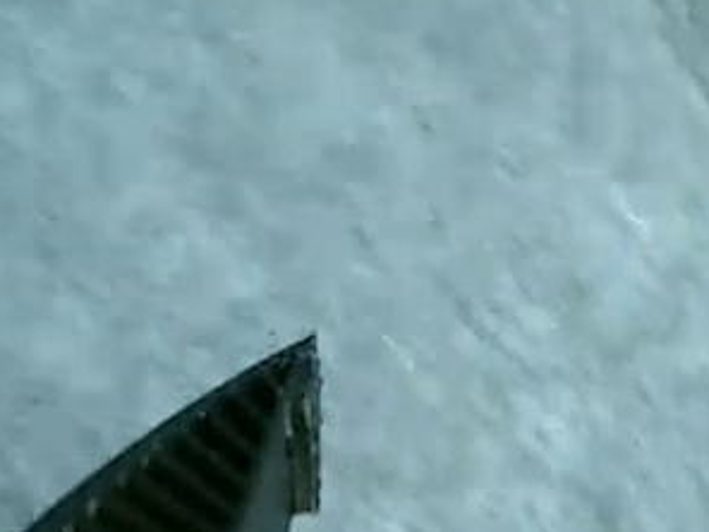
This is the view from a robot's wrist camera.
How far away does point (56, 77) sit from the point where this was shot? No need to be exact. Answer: Close to 17 cm.
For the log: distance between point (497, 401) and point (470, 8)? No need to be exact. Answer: About 6 cm.
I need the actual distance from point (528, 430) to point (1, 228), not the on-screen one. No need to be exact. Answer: It's about 9 cm.
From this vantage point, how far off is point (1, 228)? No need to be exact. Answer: Somewhere near 17 cm.
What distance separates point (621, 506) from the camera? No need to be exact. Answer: Estimated at 18 cm.
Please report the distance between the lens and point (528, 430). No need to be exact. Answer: Approximately 18 cm.
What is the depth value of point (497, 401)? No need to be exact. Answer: It's about 18 cm away.
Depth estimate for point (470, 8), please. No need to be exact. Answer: Estimated at 17 cm.
